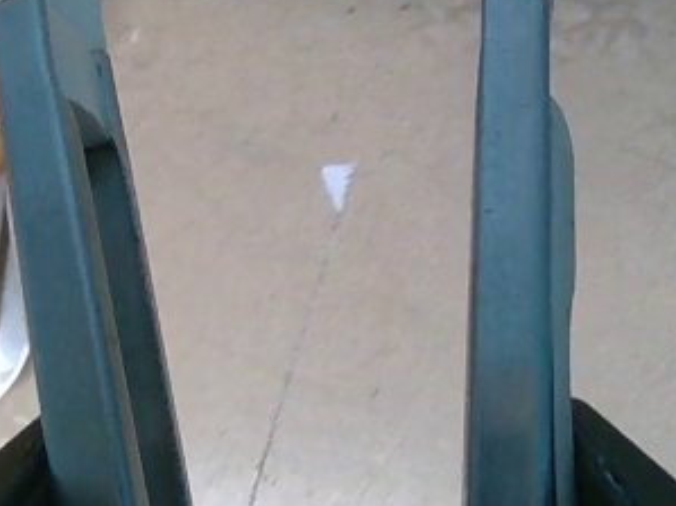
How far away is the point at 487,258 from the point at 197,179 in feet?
0.622

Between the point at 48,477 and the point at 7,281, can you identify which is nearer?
the point at 48,477

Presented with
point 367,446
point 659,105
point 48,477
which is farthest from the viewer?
point 367,446

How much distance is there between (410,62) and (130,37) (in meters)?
0.086

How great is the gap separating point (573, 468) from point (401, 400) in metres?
0.178

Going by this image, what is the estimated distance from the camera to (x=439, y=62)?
0.822ft

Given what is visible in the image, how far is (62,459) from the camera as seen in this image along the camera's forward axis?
0.082 m

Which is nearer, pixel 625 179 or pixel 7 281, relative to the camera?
pixel 625 179

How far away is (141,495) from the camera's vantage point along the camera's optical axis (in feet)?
0.277

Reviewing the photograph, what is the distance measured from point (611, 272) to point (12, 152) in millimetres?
197

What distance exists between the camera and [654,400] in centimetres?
25.2

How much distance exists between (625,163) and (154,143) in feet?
0.446

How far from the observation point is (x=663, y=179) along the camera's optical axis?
246mm

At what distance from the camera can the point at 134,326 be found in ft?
0.316

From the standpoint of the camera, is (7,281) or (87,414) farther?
(7,281)

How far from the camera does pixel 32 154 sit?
8.5cm

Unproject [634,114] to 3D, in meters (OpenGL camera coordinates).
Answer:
(0.082, 0.039, -0.245)

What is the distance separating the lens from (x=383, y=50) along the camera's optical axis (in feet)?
0.829

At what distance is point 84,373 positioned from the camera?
3.22 inches

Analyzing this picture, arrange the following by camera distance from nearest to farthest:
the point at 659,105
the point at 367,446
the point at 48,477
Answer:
the point at 48,477 < the point at 659,105 < the point at 367,446

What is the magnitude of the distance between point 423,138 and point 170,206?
7.8 centimetres

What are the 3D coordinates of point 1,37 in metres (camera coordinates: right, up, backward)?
(-0.035, 0.022, -0.089)

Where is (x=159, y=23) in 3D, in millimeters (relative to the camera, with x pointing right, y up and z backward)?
(-54, 70, -261)
